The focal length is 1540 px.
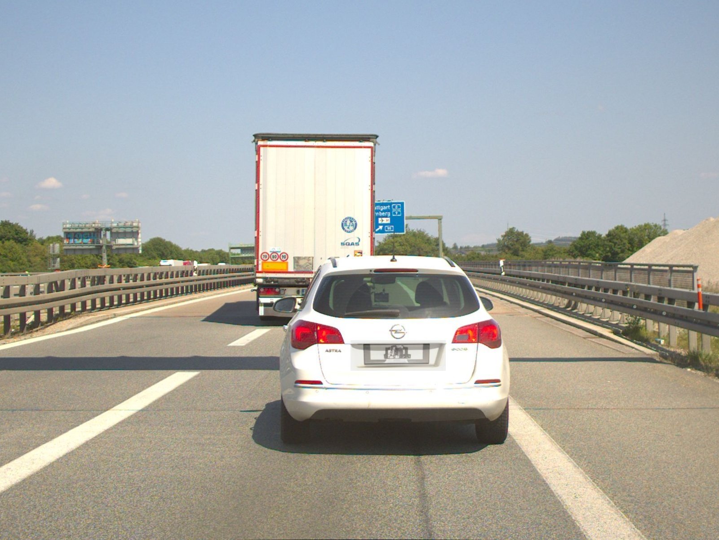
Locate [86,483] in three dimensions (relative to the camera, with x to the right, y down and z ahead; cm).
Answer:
(-179, 139, 1010)

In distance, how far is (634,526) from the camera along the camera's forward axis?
8470 mm

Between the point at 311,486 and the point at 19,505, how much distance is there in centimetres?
196

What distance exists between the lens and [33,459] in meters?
11.3

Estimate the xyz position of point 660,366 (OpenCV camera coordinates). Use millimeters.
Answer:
(3895, 1247, 19957)

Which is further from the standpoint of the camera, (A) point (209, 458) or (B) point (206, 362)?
(B) point (206, 362)

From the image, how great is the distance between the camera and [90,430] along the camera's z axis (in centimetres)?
1307

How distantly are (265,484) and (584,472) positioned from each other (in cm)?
221

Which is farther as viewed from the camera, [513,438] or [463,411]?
[513,438]

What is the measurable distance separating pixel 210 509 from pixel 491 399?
2438 millimetres

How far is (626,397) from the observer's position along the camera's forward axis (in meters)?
16.0

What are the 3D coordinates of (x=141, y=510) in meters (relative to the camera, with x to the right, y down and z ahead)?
(-1.27, 1.40, 9.01)

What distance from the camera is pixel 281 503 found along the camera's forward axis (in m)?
9.41

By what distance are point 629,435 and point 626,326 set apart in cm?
1590

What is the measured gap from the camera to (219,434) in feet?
41.7

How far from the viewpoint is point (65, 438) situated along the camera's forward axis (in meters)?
12.4

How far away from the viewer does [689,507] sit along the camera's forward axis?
919cm

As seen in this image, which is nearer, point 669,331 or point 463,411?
point 463,411

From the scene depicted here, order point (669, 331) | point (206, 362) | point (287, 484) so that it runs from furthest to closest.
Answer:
1. point (669, 331)
2. point (206, 362)
3. point (287, 484)

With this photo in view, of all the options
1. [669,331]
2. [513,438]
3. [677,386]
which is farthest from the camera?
[669,331]

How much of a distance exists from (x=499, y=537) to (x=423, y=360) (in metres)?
2.69

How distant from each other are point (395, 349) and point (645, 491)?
6.55 feet

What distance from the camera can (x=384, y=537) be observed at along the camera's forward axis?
824 cm
